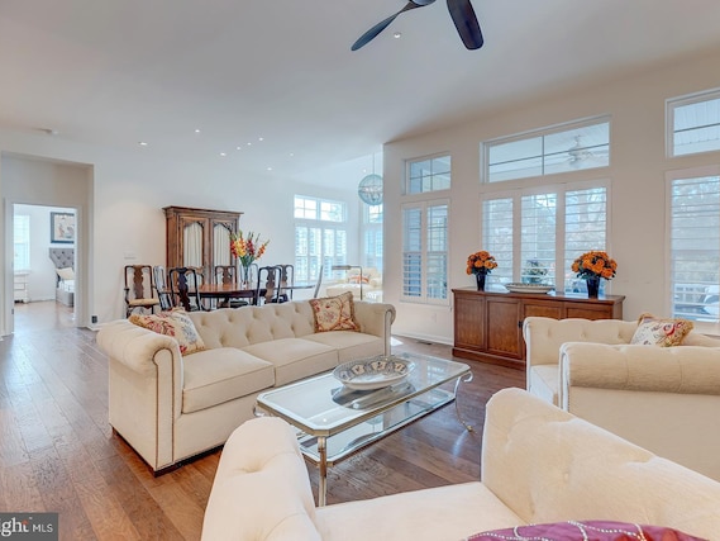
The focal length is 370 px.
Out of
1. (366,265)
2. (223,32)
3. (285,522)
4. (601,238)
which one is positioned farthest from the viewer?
(366,265)

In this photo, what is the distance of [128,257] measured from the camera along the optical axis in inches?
253

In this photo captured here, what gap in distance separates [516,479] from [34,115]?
6.41 meters

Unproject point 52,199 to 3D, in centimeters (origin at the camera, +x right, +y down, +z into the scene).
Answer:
(-490, -113, 619)

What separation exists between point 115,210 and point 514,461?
7.01 m

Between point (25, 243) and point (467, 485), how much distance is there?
12.5 metres

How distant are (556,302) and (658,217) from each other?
4.22ft

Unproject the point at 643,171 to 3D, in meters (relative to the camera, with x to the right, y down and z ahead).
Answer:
(2.89, -1.00, 3.67)

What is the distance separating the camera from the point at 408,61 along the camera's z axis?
346 centimetres

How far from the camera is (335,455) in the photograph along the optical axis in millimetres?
1961

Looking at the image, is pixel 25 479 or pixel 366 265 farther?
pixel 366 265

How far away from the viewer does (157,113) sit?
4.72 m

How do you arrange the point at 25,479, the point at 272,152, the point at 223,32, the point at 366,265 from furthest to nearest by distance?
the point at 366,265 > the point at 272,152 > the point at 223,32 > the point at 25,479

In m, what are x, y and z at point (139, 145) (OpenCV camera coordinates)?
(-3.44, -1.96, 6.00)

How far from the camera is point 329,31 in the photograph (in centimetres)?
303

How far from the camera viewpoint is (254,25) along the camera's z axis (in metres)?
2.98

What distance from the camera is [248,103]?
4.42 m

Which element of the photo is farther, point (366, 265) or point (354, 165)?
point (366, 265)

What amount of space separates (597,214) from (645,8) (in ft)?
6.35

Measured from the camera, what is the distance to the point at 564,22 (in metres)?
2.81

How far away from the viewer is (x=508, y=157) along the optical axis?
186 inches

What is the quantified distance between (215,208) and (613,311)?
6713mm

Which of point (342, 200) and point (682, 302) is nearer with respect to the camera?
point (682, 302)
